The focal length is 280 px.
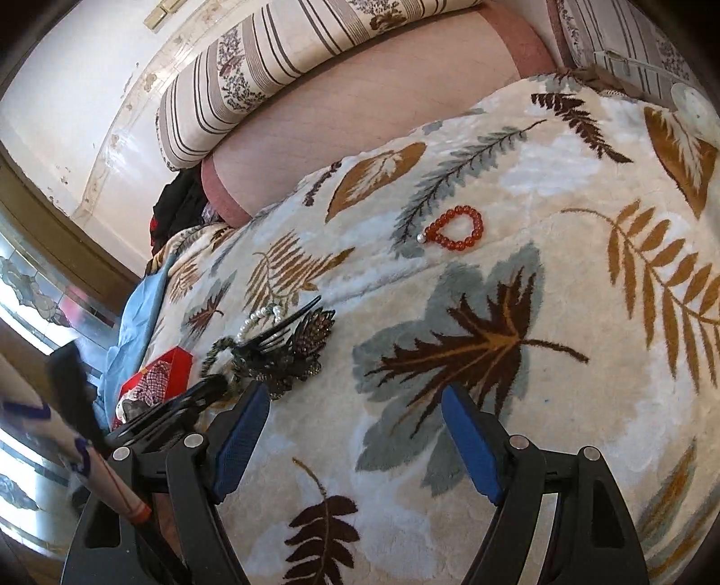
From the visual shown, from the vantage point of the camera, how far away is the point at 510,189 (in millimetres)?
192

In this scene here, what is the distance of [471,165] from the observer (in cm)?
23.5

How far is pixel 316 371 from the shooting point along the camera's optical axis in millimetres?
211

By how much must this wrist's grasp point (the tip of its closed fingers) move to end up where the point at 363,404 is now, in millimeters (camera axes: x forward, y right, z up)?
(43, 4, -24)

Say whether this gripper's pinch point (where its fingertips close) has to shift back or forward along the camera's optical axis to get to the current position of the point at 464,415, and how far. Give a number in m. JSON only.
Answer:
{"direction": "back", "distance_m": 0.037}

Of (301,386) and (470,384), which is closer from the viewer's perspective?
(470,384)

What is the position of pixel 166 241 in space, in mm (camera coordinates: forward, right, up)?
(703, -593, 218)

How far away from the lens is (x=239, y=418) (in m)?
0.087

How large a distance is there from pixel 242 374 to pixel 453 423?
187mm

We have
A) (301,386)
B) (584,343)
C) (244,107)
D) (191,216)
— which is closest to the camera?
(584,343)

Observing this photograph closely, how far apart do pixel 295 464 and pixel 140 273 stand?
141.2cm

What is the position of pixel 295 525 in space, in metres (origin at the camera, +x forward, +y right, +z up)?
(0.142, -0.040, -0.145)

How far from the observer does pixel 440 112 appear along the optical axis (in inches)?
14.20

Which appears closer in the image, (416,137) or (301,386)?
(301,386)

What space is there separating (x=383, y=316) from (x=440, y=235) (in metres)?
0.081

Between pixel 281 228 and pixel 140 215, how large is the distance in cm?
101.4

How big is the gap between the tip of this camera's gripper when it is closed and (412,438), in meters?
0.050

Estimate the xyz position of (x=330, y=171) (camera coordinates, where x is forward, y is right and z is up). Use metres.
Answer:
(0.429, -0.042, 0.238)

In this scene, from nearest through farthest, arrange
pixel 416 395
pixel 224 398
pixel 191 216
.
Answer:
1. pixel 416 395
2. pixel 224 398
3. pixel 191 216

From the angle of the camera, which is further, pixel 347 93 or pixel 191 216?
pixel 191 216

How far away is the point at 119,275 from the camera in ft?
3.207

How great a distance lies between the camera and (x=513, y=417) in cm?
12.0

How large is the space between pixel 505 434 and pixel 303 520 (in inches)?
5.71

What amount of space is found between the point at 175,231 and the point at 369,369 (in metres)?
0.758

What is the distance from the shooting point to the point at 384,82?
0.340m

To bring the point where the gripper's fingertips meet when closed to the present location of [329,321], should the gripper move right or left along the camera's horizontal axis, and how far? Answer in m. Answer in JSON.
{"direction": "left", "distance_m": 0.023}

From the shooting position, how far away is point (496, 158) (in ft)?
0.721
